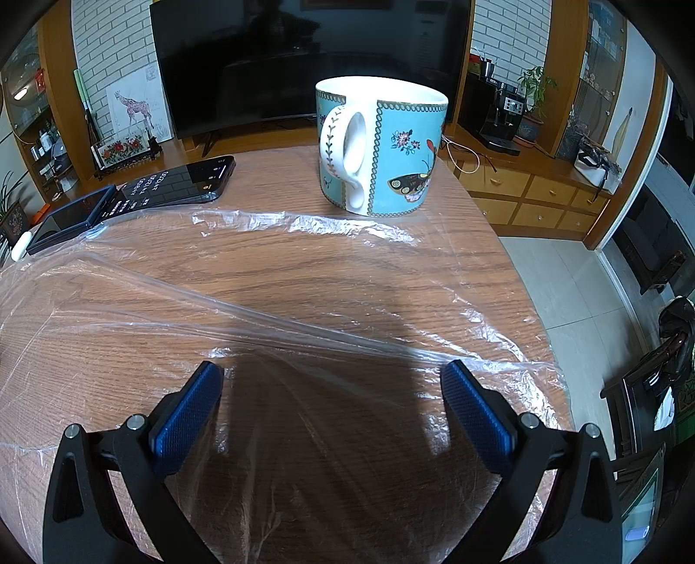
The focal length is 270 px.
Let me know the depth of the spot at (395,153). Reply in plain English. Answer: The depth is 0.133 metres.
Estimate the distance from the camera to the spot at (460,389). Reply in plain English. Answer: About 0.090 metres from the camera.
Find the distance between the spot at (368,148) and the camera. Reply in plain English. Answer: About 0.129 metres from the camera.
